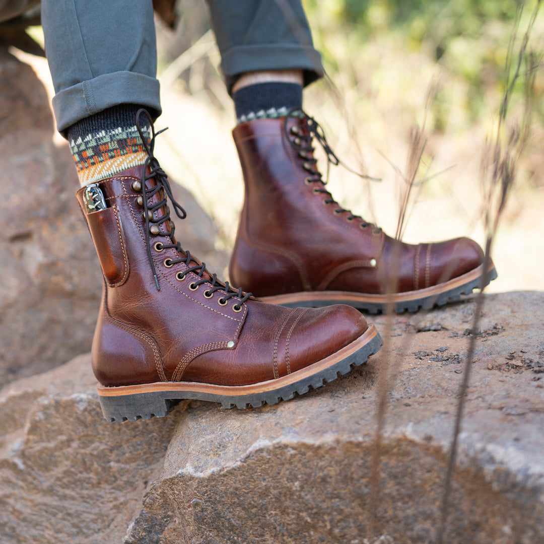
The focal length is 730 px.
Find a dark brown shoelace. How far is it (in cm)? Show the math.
Position in the image: (165, 218)
Edges: (136, 115), (235, 310)
Span in the image = sqrt((235 - 136)^2 + (310 - 115)^2) = 219 px
Actual span ≈ 23.2 cm
Depth = focal length * actual span / span in the image = 730 * 23.2 / 219 = 77.3 cm
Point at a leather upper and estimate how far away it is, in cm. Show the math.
Position in the image: (320, 228)
Edges: (244, 180), (427, 286)
Span in the image = sqrt((427 - 244)^2 + (286 - 180)^2) = 211 px
Actual span ≈ 26.4 cm
Depth = focal length * actual span / span in the image = 730 * 26.4 / 211 = 91.3 cm
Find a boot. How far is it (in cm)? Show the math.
Position in the image: (194, 317)
Edges: (76, 197), (318, 386)
Span in the image = sqrt((318 - 76)^2 + (386 - 197)^2) = 307 px
Actual span ≈ 31.7 cm
Depth = focal length * actual span / span in the image = 730 * 31.7 / 307 = 75.4 cm
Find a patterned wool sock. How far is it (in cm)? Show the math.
Position in the image: (108, 143)
Edges: (76, 168), (144, 116)
Span in the image = sqrt((144 - 76)^2 + (168 - 116)^2) = 86 px
Actual span ≈ 8.9 cm
Depth = focal length * actual span / span in the image = 730 * 8.9 / 86 = 75.5 cm
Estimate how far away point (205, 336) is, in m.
0.747
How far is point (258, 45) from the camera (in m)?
0.927
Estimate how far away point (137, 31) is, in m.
0.750
